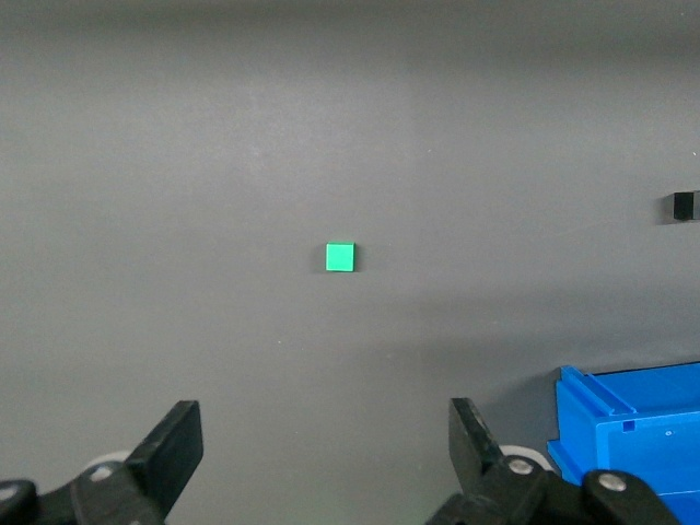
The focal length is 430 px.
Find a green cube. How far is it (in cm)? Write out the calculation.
Location: (339, 252)
Endpoints: (340, 243), (340, 271)
Span in the image = 271 - 243 = 28 px
True span: about 3.8 cm
Depth = focal length * true span / span in the image = 430 * 3.8 / 28 = 58.4 cm
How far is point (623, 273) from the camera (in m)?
0.58
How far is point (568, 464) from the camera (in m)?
0.57
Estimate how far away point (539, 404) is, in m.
0.62
